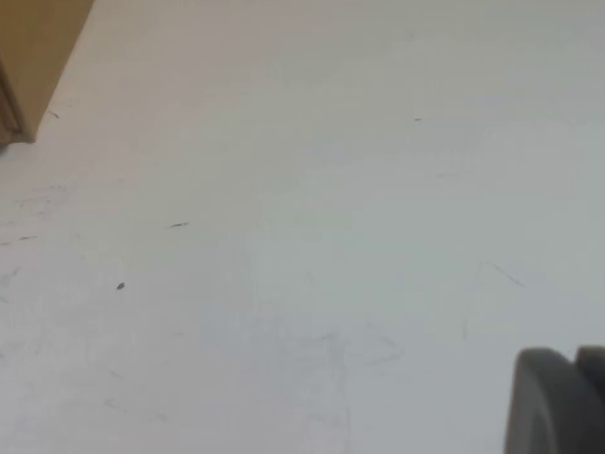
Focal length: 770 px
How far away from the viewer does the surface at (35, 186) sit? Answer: Approximately 0.425 m.
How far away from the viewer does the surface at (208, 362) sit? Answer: Approximately 0.309 m.
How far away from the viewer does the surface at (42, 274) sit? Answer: Approximately 0.363 m.
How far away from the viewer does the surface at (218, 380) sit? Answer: Approximately 0.301 m.
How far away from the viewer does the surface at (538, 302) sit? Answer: Approximately 0.319 m.
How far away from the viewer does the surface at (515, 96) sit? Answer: Approximately 0.449 m.
